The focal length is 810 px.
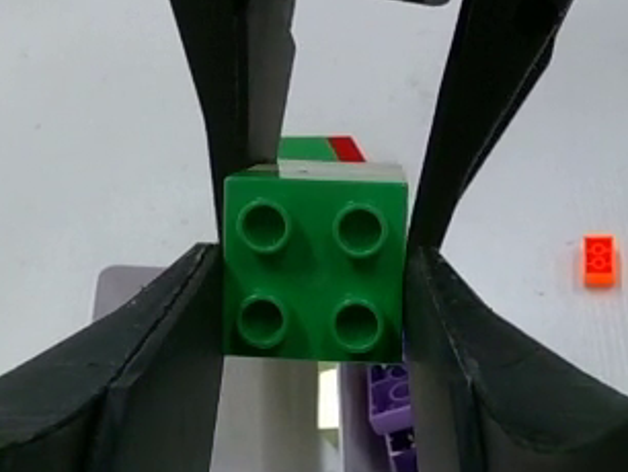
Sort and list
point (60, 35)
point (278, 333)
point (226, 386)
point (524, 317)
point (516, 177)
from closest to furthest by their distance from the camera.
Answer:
point (278, 333) → point (226, 386) → point (524, 317) → point (516, 177) → point (60, 35)

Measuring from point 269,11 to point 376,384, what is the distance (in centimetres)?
23.5

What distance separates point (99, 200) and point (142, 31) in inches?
6.08

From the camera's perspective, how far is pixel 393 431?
1.215 ft

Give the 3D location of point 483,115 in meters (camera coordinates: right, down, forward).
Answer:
(0.032, -0.023, 0.150)

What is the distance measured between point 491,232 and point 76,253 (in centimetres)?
27.3

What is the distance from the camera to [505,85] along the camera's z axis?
145 millimetres

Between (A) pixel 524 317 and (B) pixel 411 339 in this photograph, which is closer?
(B) pixel 411 339

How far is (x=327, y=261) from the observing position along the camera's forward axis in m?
0.136

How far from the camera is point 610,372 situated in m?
0.409

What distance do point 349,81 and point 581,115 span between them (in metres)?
0.157

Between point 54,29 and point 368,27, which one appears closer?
point 368,27

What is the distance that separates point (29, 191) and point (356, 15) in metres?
0.268

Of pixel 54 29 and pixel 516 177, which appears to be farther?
pixel 54 29

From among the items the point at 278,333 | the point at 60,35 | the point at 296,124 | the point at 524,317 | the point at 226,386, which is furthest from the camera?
the point at 60,35

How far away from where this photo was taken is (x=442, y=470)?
0.317 feet

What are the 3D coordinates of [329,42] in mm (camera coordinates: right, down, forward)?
(11, -139, 569)

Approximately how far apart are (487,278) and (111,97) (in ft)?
1.048

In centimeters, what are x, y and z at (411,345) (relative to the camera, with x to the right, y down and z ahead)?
(1.7, 1.8, 13.7)

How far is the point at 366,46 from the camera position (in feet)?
1.833

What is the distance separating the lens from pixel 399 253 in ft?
0.443

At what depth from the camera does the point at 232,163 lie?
166mm

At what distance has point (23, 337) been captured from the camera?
52.3 cm
